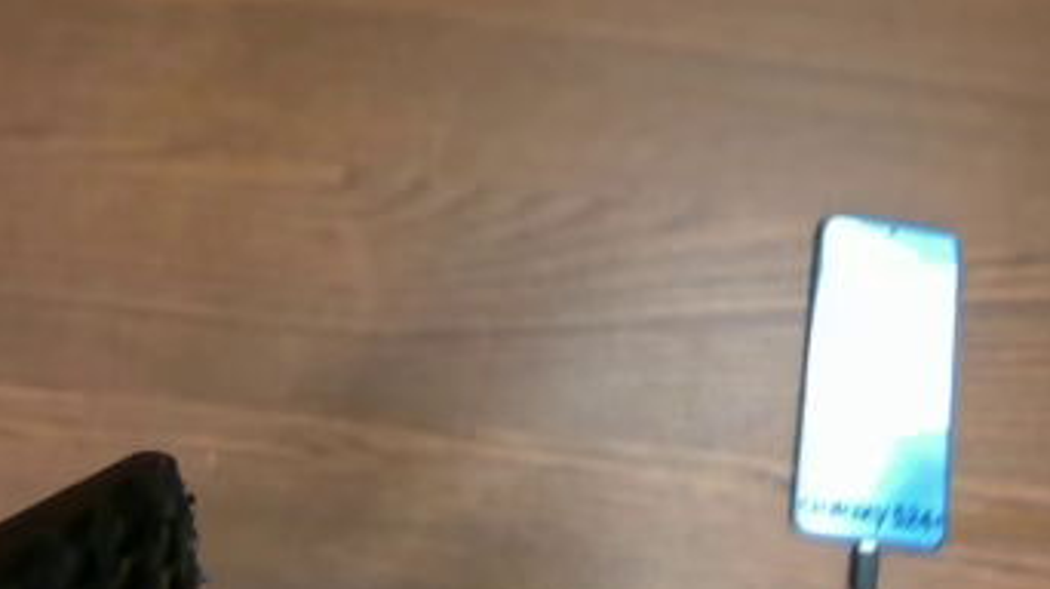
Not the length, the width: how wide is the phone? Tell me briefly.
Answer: The phone has a width of 7.7 cm.
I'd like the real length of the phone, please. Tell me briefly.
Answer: The actual length of the phone is close to 15.7 cm.
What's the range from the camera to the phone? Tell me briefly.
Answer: The phone has a depth from the camera of 50.2 cm.
